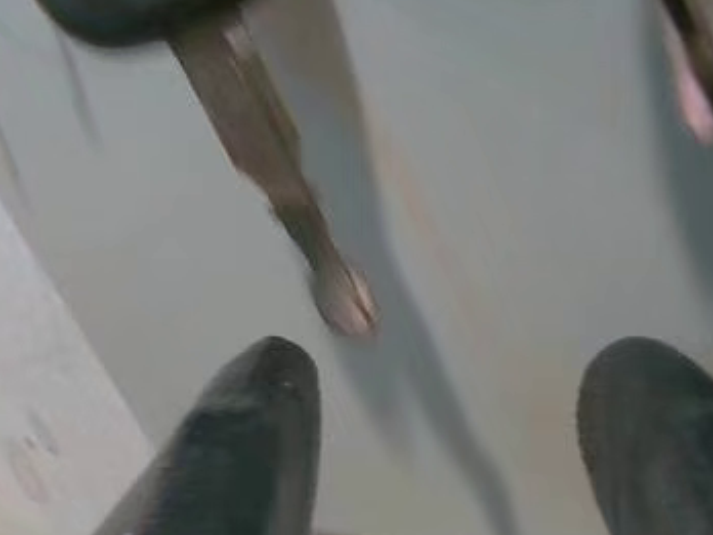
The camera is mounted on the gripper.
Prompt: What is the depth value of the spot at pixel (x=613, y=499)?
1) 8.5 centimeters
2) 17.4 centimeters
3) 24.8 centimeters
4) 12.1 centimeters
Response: 1) 8.5 centimeters

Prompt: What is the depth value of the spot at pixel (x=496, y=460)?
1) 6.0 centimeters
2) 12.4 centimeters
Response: 2) 12.4 centimeters

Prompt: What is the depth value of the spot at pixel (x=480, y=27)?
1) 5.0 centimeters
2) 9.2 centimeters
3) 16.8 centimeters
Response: 2) 9.2 centimeters

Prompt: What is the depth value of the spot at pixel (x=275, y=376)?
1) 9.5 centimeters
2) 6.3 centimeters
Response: 1) 9.5 centimeters

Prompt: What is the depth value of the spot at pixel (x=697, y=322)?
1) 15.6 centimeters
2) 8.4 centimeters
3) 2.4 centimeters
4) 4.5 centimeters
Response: 2) 8.4 centimeters

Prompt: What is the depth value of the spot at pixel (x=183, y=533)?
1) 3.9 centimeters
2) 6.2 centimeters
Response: 2) 6.2 centimeters

